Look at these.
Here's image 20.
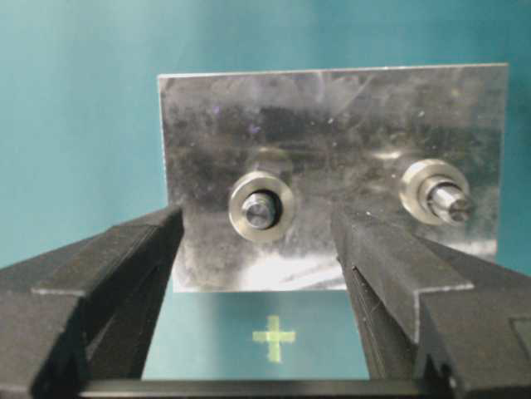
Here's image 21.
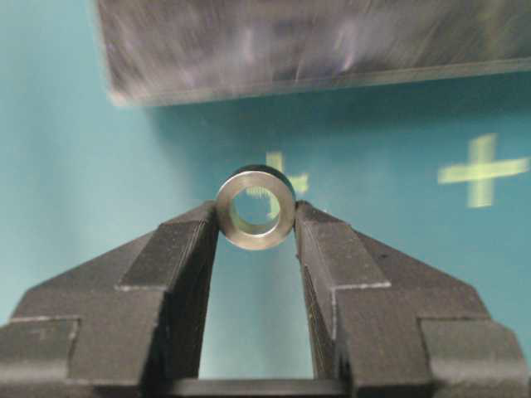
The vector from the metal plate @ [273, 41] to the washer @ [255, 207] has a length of 2.7 inches.
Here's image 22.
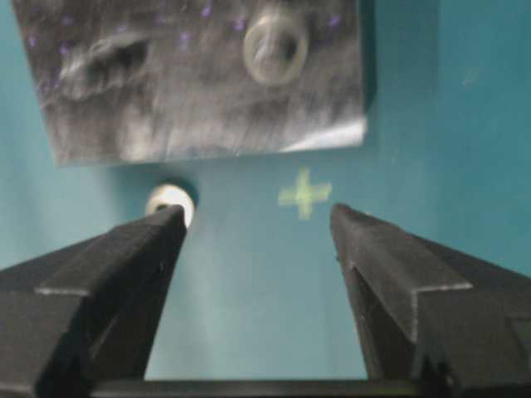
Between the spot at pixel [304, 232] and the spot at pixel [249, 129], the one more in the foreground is the spot at pixel [249, 129].
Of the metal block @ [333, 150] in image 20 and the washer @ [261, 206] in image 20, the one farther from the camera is the metal block.
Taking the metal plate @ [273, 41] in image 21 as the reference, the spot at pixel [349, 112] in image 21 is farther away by 1.2 inches.
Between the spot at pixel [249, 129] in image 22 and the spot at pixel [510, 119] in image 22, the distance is 5.1 inches.
